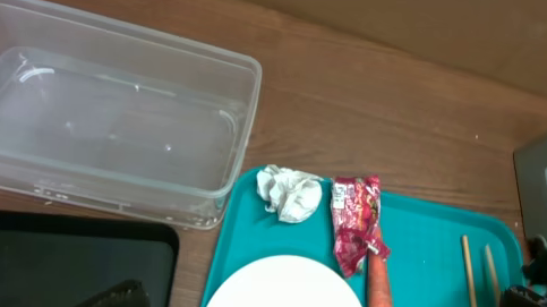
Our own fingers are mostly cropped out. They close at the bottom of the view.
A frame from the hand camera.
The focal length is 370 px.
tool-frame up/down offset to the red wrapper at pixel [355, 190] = 16.2 centimeters down
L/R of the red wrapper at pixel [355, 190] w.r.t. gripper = right
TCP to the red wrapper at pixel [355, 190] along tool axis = 34.6 centimeters
